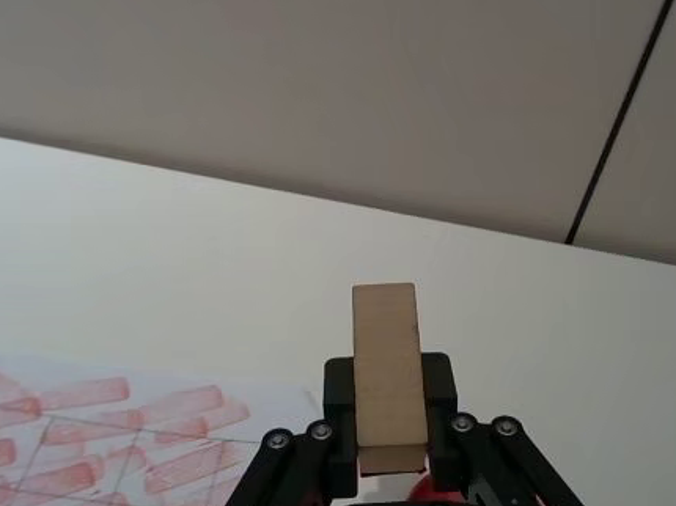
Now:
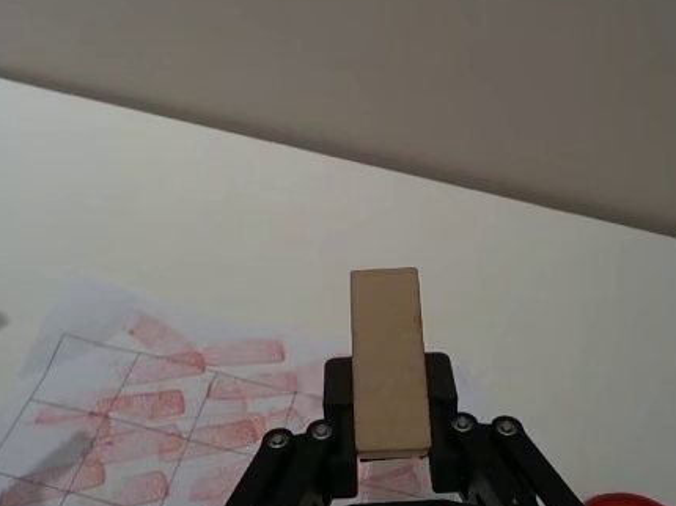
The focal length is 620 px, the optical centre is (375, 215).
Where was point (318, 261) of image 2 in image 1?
[169, 294]
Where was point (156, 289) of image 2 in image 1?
out of view
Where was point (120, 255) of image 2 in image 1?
out of view
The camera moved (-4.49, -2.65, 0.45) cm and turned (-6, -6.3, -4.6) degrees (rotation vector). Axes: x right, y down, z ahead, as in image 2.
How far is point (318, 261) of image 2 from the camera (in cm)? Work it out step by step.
In image 1: (169, 294)
Lens distortion: small
With the camera's turn undone = (169, 294) rotated by (6, 6.3, 4.6) degrees = (241, 214)
Disparity in x = 241 - 318 = -77 px
Pixels from centre = 241 - 375 = -134 px
Depth = (focal length × move right - pixels from centre × move ahead) / disparity = (620 × (-4.49) - (-134) × 0.45) / (-77) = (-2783.8 - (-60.3)) / (-77) = -2723.5 / (-77) = 35.4 cm
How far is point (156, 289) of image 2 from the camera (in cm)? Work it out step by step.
In image 1: out of view, so can't triangulate
Estimated depth ≈ 32.9 cm
